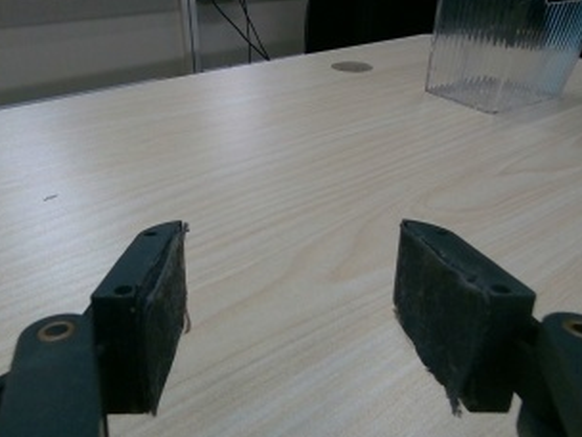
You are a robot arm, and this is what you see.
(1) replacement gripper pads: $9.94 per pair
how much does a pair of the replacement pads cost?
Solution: $9.94
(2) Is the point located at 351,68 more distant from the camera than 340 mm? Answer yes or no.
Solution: Yes
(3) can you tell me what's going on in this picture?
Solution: two black gripper fingers are held open over a pale wood-grain table, with a clear ribbed container toward the back right.
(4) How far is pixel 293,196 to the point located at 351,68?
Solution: 301 mm
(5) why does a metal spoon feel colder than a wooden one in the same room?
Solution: metal conducts heat away from your hand faster than wood does.
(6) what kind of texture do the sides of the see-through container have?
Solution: vertical ridges
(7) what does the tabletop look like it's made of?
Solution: wood or wood laminate
